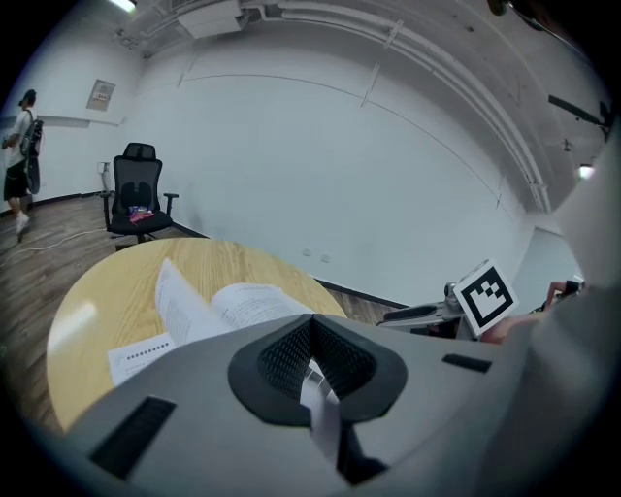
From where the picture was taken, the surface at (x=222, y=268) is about 0.3 m away.
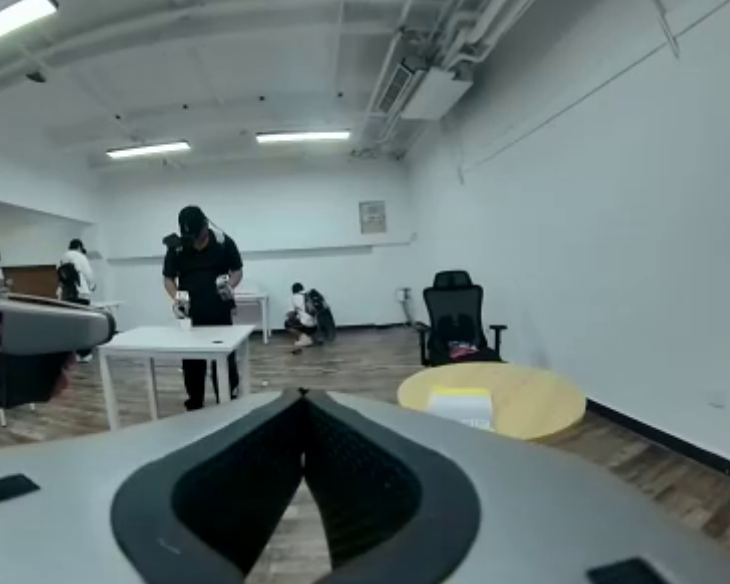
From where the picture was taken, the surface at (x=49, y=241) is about 3.8 m away.
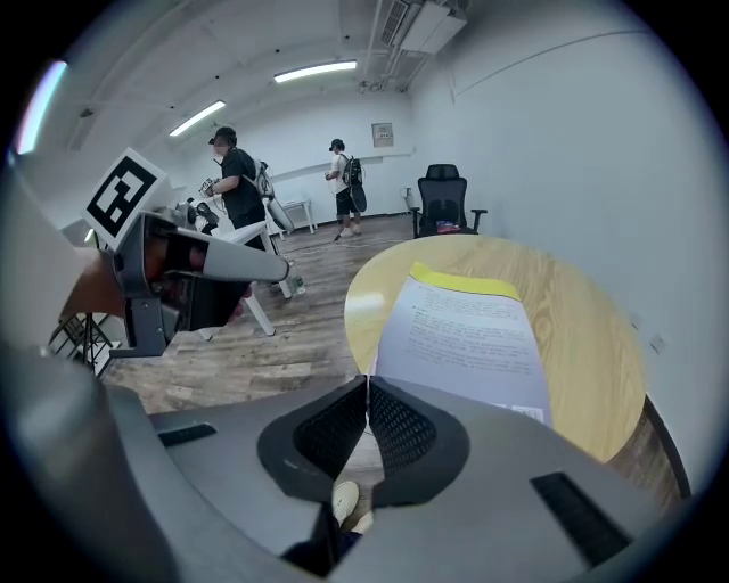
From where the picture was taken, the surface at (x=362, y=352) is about 0.2 m away.
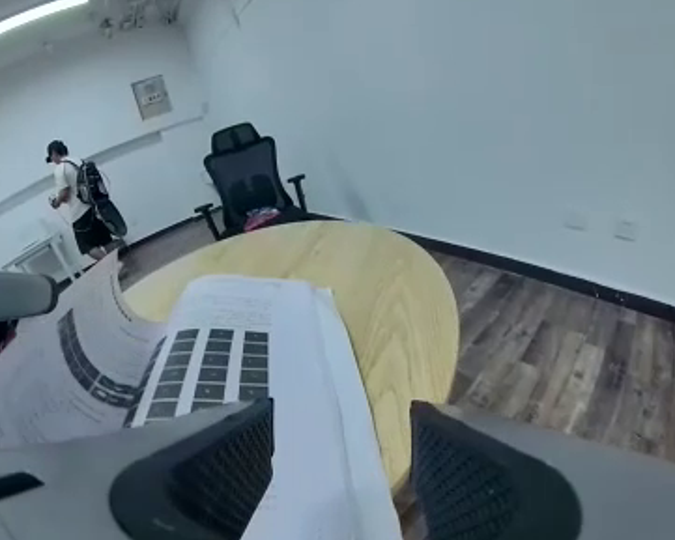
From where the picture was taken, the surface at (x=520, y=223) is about 1.3 m away.
